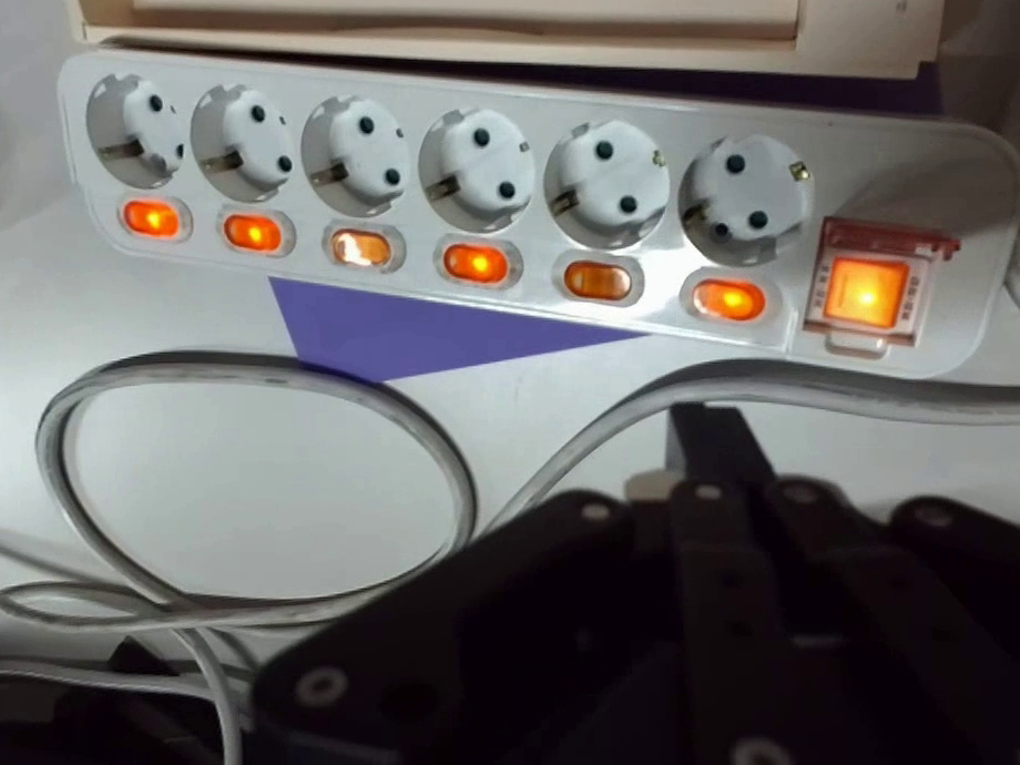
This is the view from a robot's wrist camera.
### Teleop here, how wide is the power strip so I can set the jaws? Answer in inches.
roughly 2.8 inches

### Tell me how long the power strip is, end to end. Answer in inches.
roughly 12.2 inches

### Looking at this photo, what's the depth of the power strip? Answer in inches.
roughly 10.0 inches

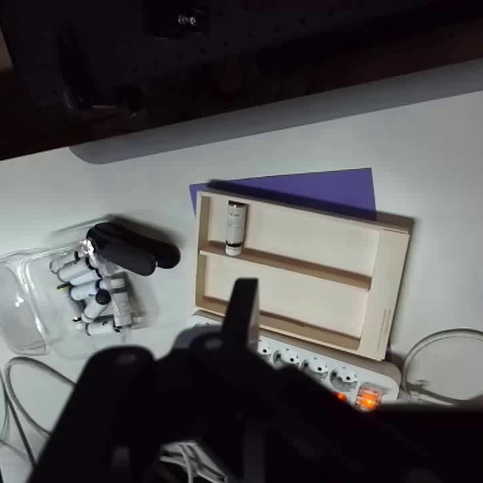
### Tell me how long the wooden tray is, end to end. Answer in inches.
roughly 11.2 inches

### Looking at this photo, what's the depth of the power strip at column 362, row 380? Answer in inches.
roughly 26.2 inches

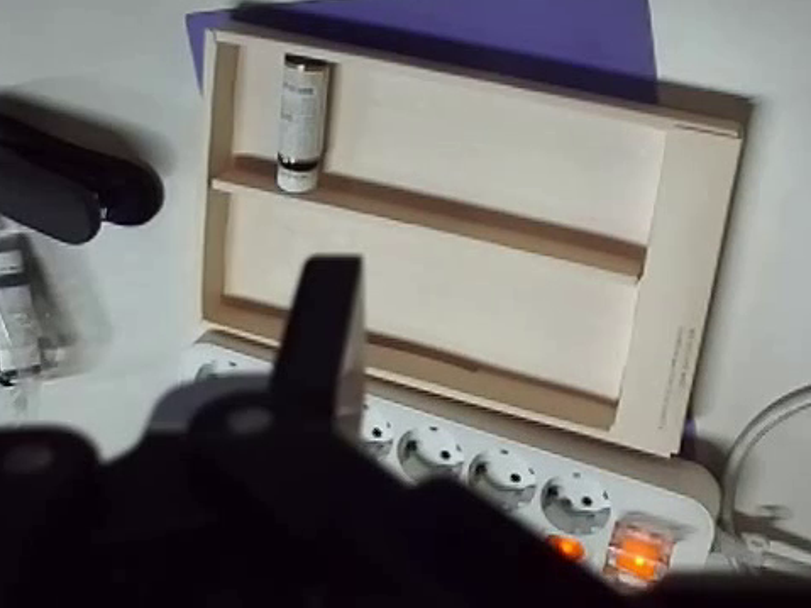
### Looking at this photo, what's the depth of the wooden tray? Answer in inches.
roughly 26.2 inches

